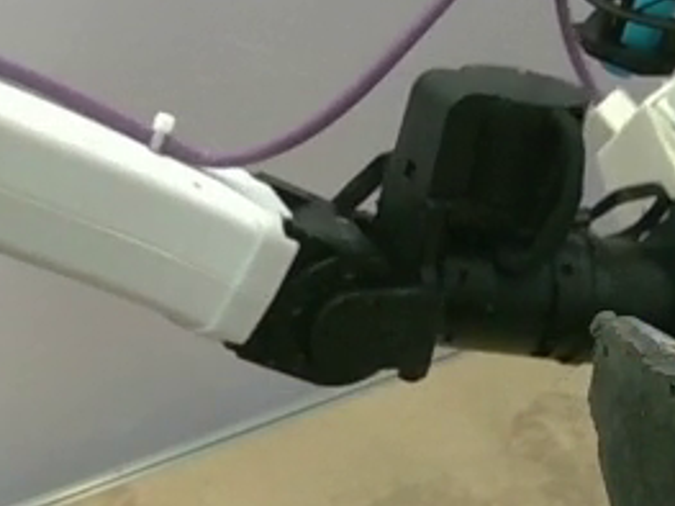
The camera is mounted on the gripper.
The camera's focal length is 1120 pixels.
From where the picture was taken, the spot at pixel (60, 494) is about 817mm away.
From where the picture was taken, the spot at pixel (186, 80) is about 761mm away.
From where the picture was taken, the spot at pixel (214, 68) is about 764mm away.
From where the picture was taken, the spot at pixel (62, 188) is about 372mm away.
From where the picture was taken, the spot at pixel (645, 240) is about 504mm away.
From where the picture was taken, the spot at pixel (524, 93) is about 432mm away.
